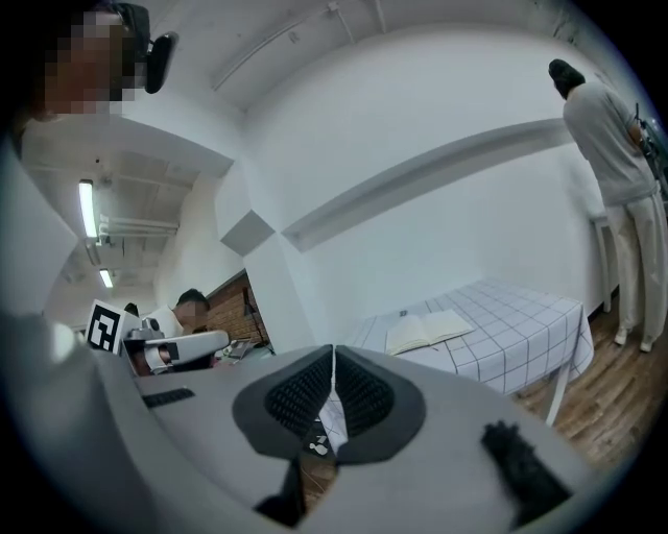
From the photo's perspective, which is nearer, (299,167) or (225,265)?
(299,167)

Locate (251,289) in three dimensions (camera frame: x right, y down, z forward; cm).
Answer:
(-72.2, 18.8, 123.5)

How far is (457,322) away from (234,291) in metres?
1.72

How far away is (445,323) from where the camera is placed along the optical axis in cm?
45.4

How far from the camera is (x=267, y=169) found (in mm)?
977

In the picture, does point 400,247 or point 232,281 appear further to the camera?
point 232,281

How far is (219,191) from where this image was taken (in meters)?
0.94

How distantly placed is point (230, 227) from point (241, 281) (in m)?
0.63

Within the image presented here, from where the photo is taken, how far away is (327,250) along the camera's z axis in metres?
1.01

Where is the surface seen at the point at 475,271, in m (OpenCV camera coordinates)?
(0.768, 0.023, 0.695)

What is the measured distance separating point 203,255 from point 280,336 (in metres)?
1.29

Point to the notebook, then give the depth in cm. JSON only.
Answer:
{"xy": [428, 330], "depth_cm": 46.1}

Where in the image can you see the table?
[522,323]

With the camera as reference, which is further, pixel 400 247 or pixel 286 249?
pixel 286 249

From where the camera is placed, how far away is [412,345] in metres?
0.43

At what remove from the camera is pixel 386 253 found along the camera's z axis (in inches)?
34.45

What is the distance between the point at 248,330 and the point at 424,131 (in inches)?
79.19

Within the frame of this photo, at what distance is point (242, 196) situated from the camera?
32.96 inches

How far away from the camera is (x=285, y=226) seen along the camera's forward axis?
93.7 centimetres
